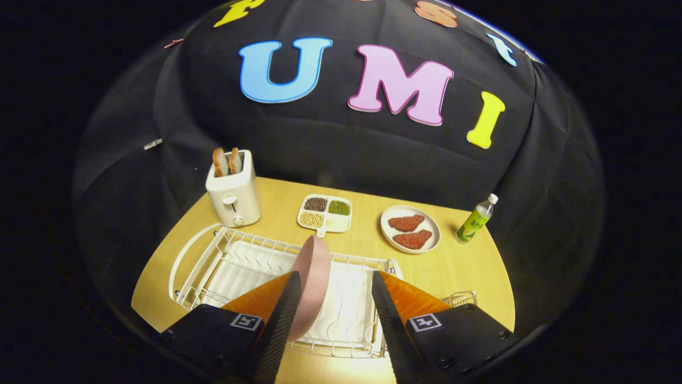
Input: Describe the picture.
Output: A gripper holds a pink dish over a white dish rack on a wooden table with a toaster, food dishes and a bottle, in front of a black cloth with colorful letters.
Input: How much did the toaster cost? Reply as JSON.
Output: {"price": null, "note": "can't tell from the photo"}
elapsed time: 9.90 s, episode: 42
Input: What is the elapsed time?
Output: The elapsed time is 9.90 s.
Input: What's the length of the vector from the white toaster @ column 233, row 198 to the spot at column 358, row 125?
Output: 47.4 centimeters
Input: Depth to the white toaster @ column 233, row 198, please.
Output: 39.4 centimeters
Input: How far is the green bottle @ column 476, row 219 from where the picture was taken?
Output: 45.0 centimeters
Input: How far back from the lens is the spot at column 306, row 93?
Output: 53.5 centimeters
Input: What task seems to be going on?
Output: Handling a pink dish at a rack
